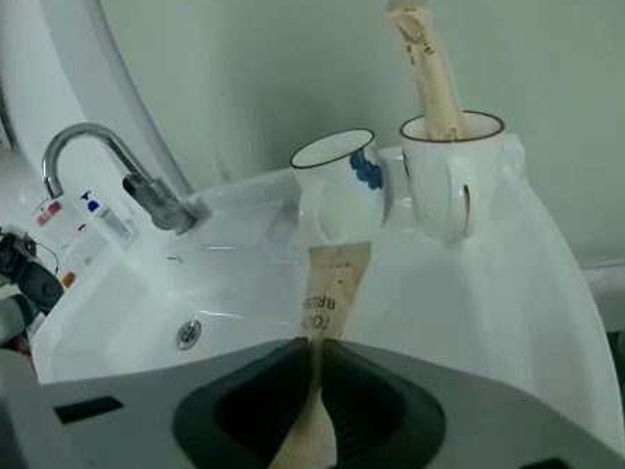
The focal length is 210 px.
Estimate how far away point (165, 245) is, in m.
0.378
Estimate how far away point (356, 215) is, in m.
0.184
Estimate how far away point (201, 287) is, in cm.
35.9
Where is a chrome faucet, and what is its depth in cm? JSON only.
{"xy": [171, 215], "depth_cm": 29.4}
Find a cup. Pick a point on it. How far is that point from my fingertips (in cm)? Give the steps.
Where the fingertips would meet: pixel (307, 333), depth ≈ 10.7 cm
Cup: pixel (340, 167), depth ≈ 15.4 cm
Ahead = object depth - fingertip depth = 15.4 - 10.7 = 4.7 cm
Right of the fingertips ≈ 2.2 cm
Down from the fingertips ≈ -10.2 cm
Total distance = sqrt(ahead^2 + right^2 + down^2) = sqrt(4.7^2 + 2.2^2 + (-10.2)^2) = 11.4 cm
